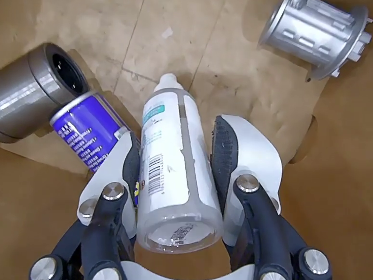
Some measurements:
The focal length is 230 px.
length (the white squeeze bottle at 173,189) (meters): 0.094
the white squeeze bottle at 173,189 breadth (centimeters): 3.1
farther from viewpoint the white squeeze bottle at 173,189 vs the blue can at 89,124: blue can
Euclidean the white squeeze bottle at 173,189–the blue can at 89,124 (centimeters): 10.0
